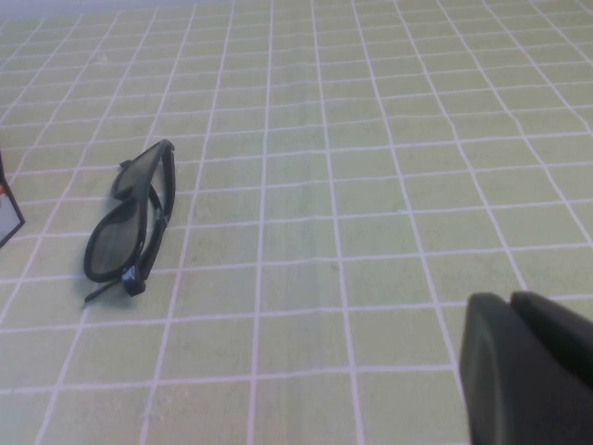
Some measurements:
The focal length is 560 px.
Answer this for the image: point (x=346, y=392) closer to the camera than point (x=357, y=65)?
Yes.

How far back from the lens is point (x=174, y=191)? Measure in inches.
16.0 inches.

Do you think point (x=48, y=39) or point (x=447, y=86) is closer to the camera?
Point (x=447, y=86).

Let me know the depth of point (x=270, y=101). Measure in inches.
20.0 inches.

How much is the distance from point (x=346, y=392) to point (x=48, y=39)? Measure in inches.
23.1 inches.

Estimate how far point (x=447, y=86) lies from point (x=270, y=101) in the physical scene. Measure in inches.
6.3 inches.

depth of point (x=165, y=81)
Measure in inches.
21.9 inches.

